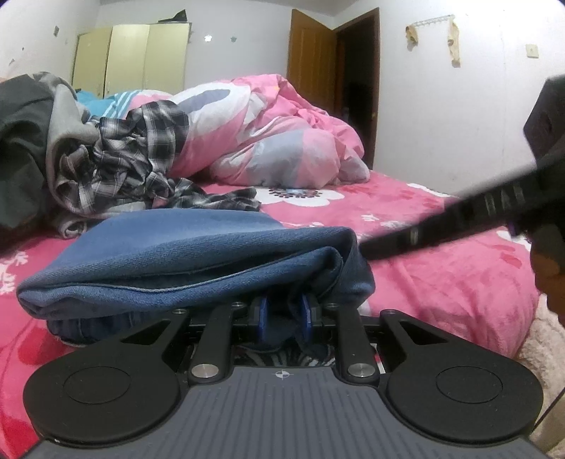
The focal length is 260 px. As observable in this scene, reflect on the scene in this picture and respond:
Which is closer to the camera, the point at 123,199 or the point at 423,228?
the point at 423,228

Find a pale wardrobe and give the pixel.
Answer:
[130, 57]

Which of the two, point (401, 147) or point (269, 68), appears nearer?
point (401, 147)

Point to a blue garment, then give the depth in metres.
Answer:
(184, 262), 0.122 metres

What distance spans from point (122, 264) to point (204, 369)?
0.280 feet

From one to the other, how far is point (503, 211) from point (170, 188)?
1.558ft

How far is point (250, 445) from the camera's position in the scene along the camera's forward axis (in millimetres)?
38

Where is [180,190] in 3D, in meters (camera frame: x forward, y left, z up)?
(0.501, 0.206, 0.085)

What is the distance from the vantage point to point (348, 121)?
263.8 cm

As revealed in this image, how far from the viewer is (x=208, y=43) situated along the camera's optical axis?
2079 mm

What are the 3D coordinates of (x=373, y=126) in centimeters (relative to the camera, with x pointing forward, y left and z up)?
(212.9, -79.6, 93.9)

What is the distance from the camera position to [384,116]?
78.42 inches

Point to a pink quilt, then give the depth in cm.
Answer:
[282,141], 65.2 cm

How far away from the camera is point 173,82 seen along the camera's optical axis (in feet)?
6.029

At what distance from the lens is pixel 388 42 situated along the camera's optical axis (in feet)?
5.693

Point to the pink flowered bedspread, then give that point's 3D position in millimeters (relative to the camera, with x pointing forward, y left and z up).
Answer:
(441, 282), at (239, -165, -53)

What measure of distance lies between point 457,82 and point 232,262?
191.1 centimetres

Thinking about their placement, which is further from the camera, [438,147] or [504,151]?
[438,147]

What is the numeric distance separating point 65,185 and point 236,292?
1.238 feet

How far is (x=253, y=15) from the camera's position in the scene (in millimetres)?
2086

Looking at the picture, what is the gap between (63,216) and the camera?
316 millimetres

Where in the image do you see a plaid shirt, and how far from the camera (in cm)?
(140, 155), 43.4 cm

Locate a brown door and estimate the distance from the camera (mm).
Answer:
(310,60), 2253 mm
